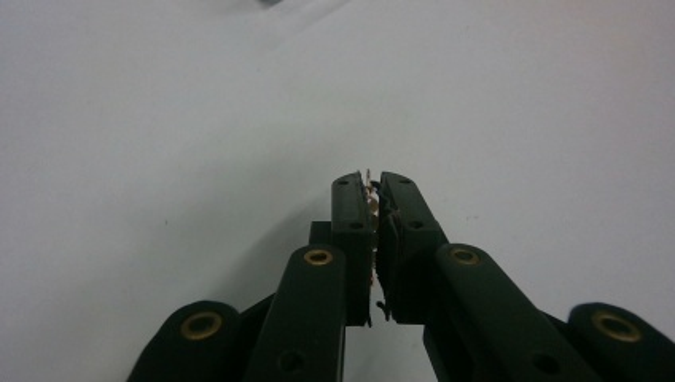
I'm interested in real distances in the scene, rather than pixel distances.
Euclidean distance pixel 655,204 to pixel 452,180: 9.4 cm.
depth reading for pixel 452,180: 14.7 cm.
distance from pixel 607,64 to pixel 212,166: 21.6 cm.
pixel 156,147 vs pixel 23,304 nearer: Pixel 23,304.
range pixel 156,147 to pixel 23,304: 6.7 cm.
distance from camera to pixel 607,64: 19.0 cm.
